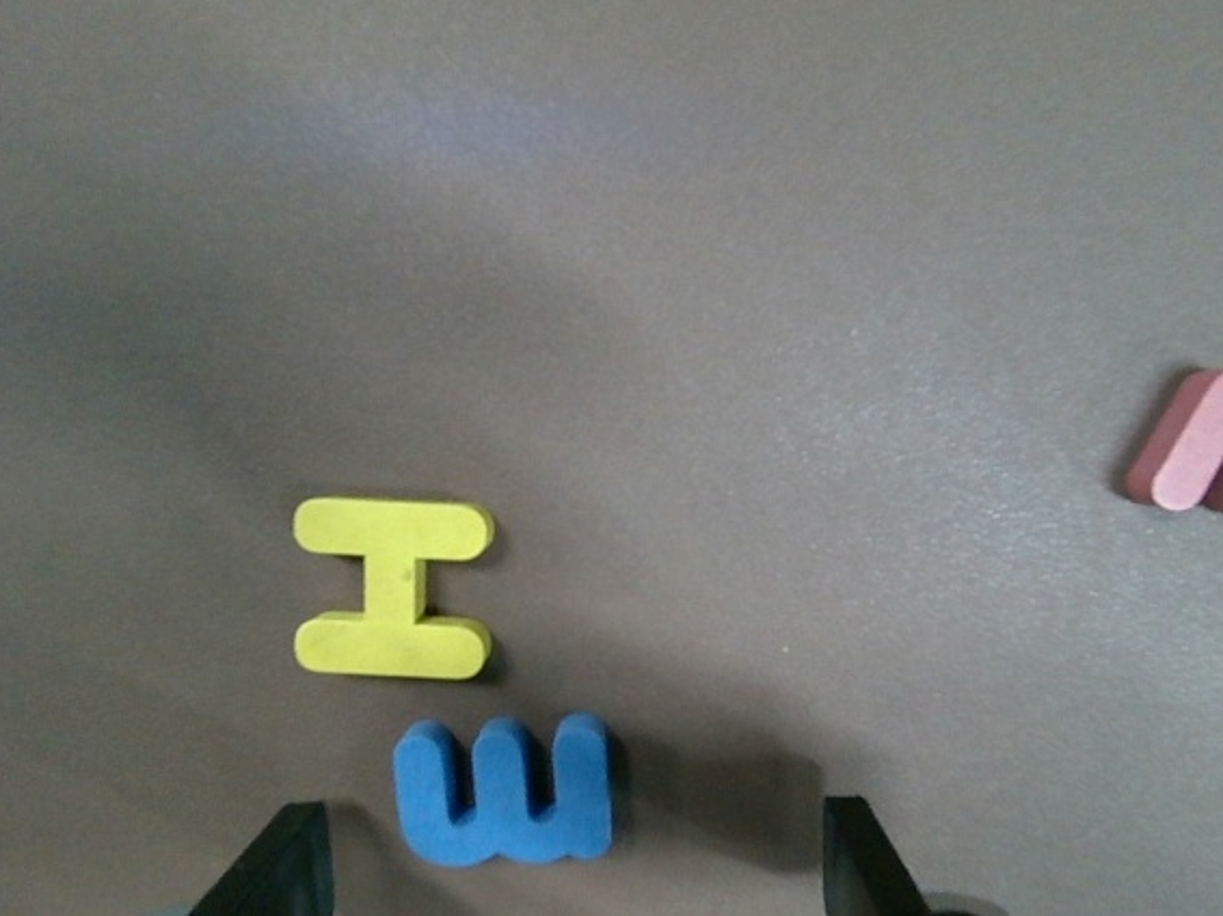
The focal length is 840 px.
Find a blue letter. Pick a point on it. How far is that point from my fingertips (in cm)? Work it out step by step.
Where the fingertips would meet: pixel (578, 811), depth ≈ 16.4 cm
Blue letter: pixel (513, 791), depth ≈ 14.5 cm
Forward = object depth − fingertip depth = 14.5 − 16.4 = -1.9 cm
Right of the fingertips ≈ -1.0 cm
Down from the fingertips ≈ -1.0 cm
Total distance = √(forward² + right² + down²) = √((-1.9)² + (-1.0)² + (-1.0)²) = 2.4 cm
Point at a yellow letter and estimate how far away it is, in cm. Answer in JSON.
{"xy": [392, 588], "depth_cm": 14.0}
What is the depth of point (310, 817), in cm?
14.1
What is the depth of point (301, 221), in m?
0.140
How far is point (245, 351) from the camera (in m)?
0.143
